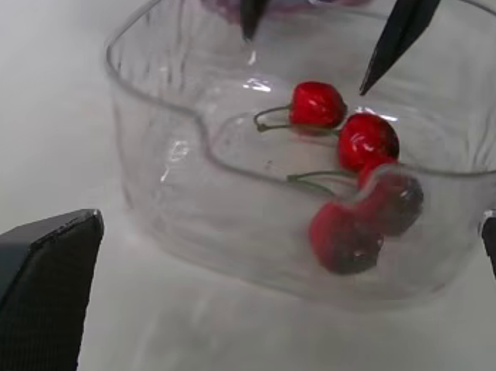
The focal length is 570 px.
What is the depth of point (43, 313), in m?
0.074
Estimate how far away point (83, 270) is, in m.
0.091
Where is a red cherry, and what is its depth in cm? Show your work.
Pixel: (368, 137)
Endpoints: (338, 149), (394, 129)
Span in the image = √((394 − 338)² + (149 − 129)²) = 59 px
True span ≈ 2.9 cm
Depth = focal length × true span / span in the image = 570 × 2.9 / 59 = 28.0 cm
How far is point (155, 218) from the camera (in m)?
0.257
